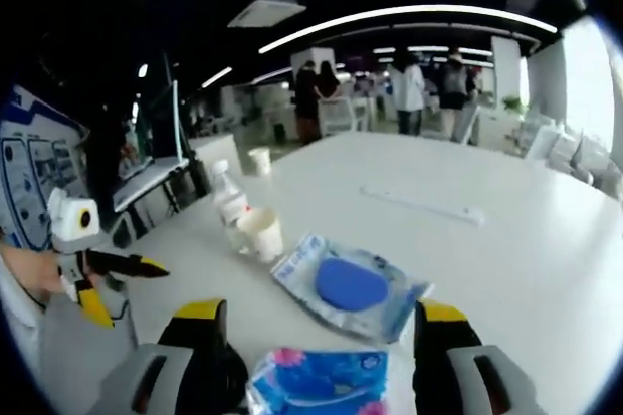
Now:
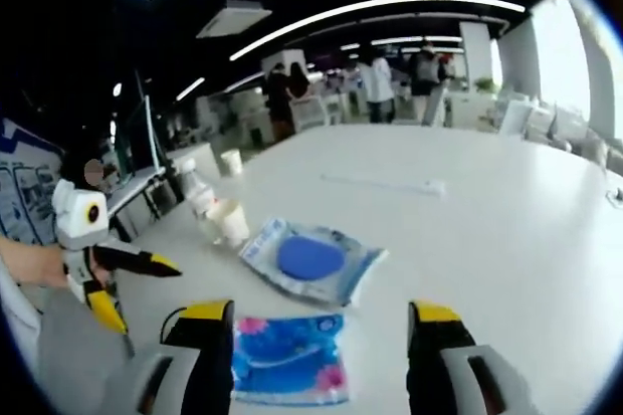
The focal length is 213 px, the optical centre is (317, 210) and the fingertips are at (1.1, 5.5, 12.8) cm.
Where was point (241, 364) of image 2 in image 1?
[276, 399]
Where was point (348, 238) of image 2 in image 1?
[391, 266]
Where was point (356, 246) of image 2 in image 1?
[400, 277]
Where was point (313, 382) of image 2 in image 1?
out of view
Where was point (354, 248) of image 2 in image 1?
[398, 279]
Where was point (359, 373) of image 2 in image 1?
[401, 409]
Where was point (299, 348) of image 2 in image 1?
[341, 386]
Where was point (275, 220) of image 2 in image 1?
[313, 238]
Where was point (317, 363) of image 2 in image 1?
[359, 402]
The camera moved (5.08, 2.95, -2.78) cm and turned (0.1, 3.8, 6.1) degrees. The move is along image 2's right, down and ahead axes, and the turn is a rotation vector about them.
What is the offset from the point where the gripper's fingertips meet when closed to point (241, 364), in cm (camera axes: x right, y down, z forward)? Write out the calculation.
Same point in image 1: (276, 399)
Lens distortion: too large to triangulate
Depth by eye ≈ 17.1 cm
Right of the camera ≈ -8.0 cm
Down from the camera ≈ 16.3 cm
From the fingertips = (right, down, depth) − fingertips = (-8.0, 16.3, 17.1) − (1.1, 5.5, 12.8) = (-9.1, 10.8, 4.3) cm
If I closed now, would that point be between the fingertips? no
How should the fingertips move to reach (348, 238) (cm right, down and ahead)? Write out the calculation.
Same point in image 1: (391, 266)
Lens distortion: too large to triangulate
Depth by eye ≈ 32.9 cm
Right of the camera ≈ 4.8 cm
Down from the camera ≈ 4.5 cm
From the fingertips = (right, down, depth) − fingertips = (4.8, 4.5, 32.9) − (1.1, 5.5, 12.8) = (3.7, -1.0, 20.1) cm
If I closed now, would that point be between the fingertips? no
